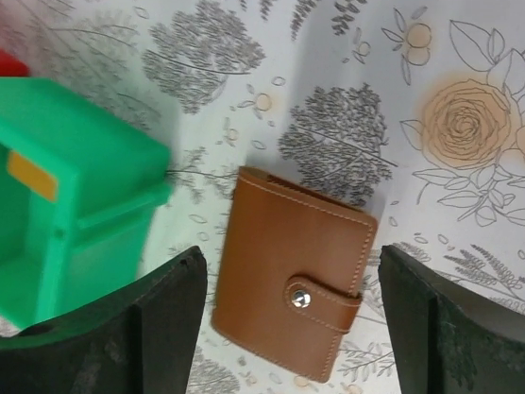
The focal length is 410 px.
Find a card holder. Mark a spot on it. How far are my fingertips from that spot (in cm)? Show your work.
Where the fingertips would meet: at (292, 252), depth ≈ 14.9 cm
Card holder: at (300, 237), depth ≈ 20.4 cm
Ahead = object depth − fingertip depth = 20.4 − 14.9 = 5.5 cm
Right of the fingertips ≈ 0.4 cm
Down from the fingertips ≈ -0.1 cm
Total distance = √(ahead² + right² + down²) = √(5.5² + 0.4² + (-0.1)²) = 5.5 cm
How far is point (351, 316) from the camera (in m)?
0.21
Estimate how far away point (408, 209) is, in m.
0.20
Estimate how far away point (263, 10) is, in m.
0.20
